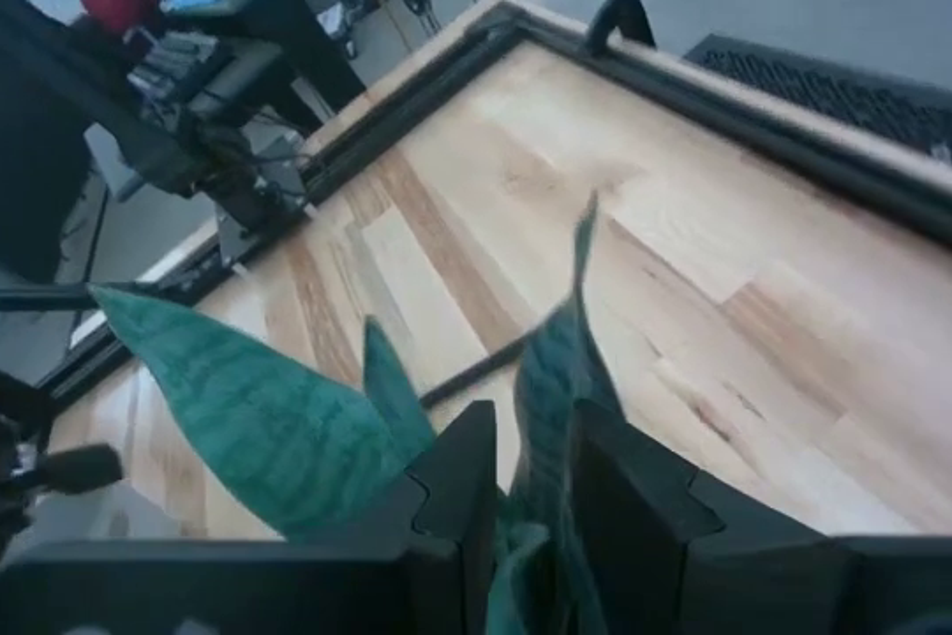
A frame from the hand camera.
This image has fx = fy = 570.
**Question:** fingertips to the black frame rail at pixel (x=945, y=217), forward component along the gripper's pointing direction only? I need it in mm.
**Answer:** 193

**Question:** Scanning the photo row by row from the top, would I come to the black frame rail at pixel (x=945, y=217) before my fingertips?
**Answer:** yes

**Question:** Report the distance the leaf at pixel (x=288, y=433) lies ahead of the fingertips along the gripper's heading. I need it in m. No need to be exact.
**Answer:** 0.04

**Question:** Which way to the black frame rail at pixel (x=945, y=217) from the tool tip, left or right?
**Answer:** right

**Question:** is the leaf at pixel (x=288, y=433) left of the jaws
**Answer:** yes

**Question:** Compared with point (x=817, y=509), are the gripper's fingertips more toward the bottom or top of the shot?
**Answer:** top

